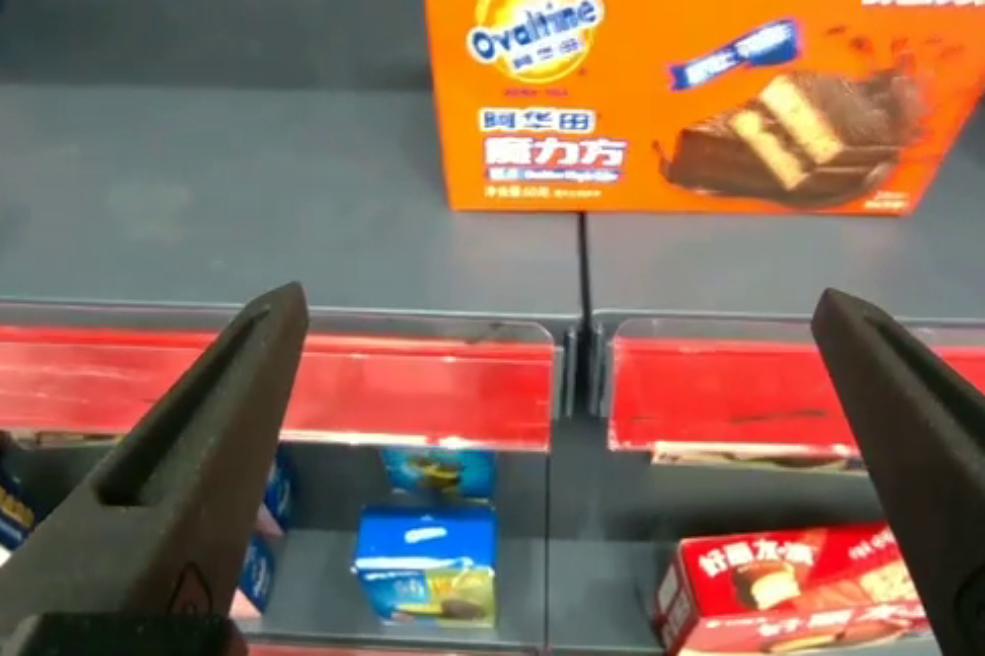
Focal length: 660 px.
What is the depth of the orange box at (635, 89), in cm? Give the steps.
Actual span ≈ 19.3 cm
Endpoints: (436, 89), (983, 89)
Span in pixels = 983 − 436 = 547 px
Depth = focal length × actual span ÷ span in pixels = 660 × 19.3 ÷ 547 = 23.3 cm
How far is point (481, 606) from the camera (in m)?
0.551
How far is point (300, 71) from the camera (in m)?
0.341
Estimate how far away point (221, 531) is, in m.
0.086
